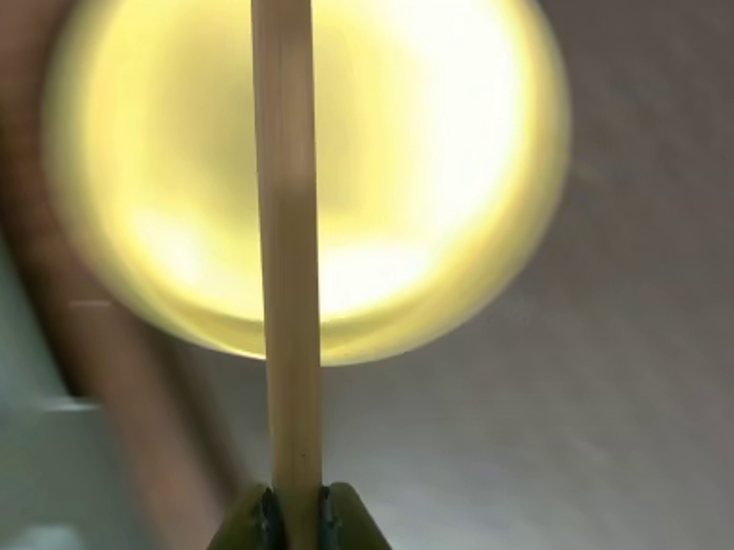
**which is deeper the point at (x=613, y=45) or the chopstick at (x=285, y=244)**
Looking at the point at (x=613, y=45) and the chopstick at (x=285, y=244), the one further back is the point at (x=613, y=45).

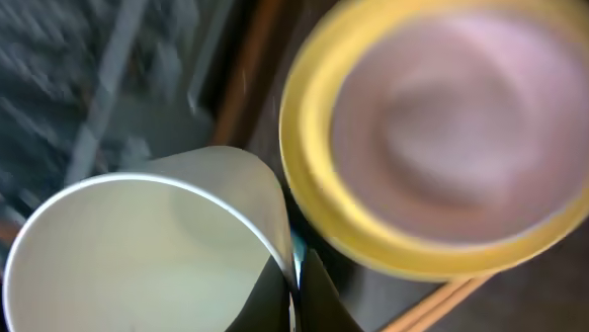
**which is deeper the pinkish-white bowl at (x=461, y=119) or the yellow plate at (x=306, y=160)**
Looking at the pinkish-white bowl at (x=461, y=119) and the yellow plate at (x=306, y=160), the one further back is the yellow plate.

